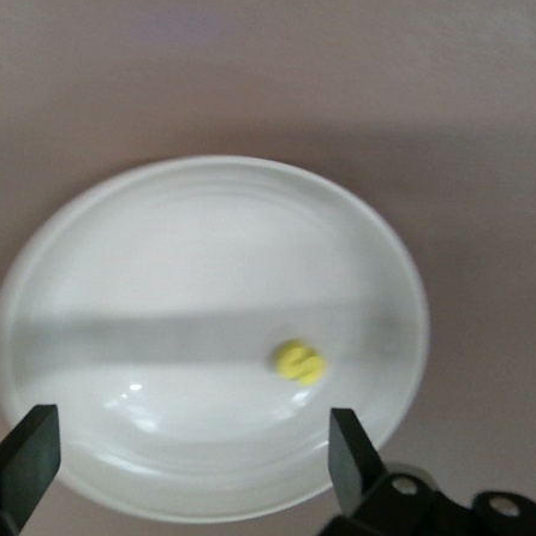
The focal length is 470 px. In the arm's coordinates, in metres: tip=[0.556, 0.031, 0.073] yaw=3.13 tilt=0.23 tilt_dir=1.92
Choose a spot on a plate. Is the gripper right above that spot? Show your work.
Plate: at (147, 310)
Spot straight below the gripper: (193, 324)
Error right in the image ≈ -0.022 m
Error up in the image ≈ 0.010 m
Image right, in the arm's axes = (cos(yaw), sin(yaw)) = (cos(3.13), sin(3.13)) = (-1.000, 0.012)
Image up, in the arm's axes = (-sin(yaw), cos(yaw)) = (-0.012, -1.000)
Move = error right × image right + error up × image up = -0.022 × (-1.000, 0.012) + 0.010 × (-0.012, -1.000) = (0.022, -0.010) m
New position = tip + move = (0.556, 0.031) + (0.022, -0.010) = (0.578, 0.021) m
Length of the move = √(0.022² + (-0.010)²) = 0.024 m
Lined up (within 0.02 m)? 0.024 ≥ 0.02, so no
